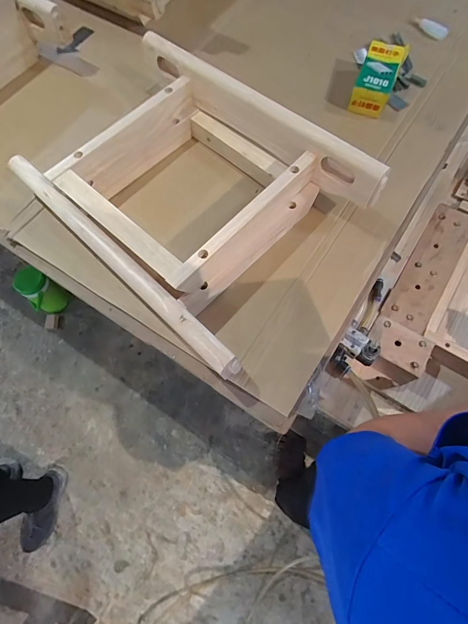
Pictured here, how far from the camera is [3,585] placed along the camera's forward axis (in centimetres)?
123.3

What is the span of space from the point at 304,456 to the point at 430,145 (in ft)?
3.551

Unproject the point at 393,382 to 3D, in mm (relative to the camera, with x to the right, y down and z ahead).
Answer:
(283, 126, 628)

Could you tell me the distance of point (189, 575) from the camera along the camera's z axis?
1223mm

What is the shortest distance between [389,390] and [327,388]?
0.130 metres

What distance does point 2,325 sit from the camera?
1579mm

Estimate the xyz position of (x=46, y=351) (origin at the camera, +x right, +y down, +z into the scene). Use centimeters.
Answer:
(-82.3, 17.3, 155.0)

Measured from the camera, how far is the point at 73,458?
135.8cm

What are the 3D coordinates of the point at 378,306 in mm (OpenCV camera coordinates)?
(246, -10, 604)

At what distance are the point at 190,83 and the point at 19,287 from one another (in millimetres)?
1151

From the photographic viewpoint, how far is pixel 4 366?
59.84 inches

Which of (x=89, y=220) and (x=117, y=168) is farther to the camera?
(x=117, y=168)

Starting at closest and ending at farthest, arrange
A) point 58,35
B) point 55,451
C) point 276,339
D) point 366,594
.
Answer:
point 366,594, point 276,339, point 58,35, point 55,451

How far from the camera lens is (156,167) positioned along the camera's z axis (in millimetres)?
632

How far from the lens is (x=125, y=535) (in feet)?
4.207

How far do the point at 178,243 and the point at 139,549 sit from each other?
1192mm

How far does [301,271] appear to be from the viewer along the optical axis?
1.778ft

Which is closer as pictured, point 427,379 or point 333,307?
point 333,307

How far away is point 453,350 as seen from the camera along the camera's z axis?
0.592m

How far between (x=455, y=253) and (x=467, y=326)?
13.8 centimetres

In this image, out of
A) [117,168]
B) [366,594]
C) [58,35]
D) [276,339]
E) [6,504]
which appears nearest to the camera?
[366,594]

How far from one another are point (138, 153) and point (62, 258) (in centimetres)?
21.8
